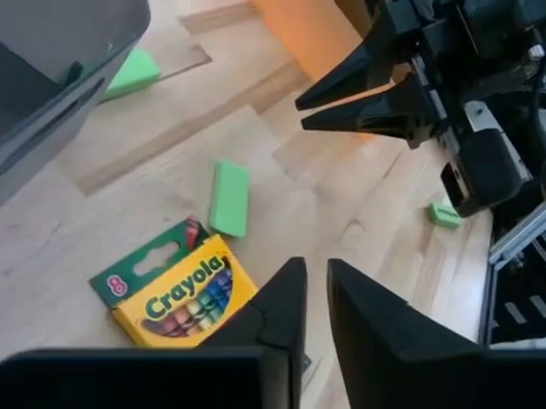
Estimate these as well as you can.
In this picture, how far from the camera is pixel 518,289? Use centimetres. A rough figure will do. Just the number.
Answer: 57
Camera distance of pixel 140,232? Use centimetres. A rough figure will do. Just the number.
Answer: 20
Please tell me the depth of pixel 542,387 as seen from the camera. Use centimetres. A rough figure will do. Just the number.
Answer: 3
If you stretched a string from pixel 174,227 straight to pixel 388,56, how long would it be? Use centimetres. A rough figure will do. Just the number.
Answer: 16
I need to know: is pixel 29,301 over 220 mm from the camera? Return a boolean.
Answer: false
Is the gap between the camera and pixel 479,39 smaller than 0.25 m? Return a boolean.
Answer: true
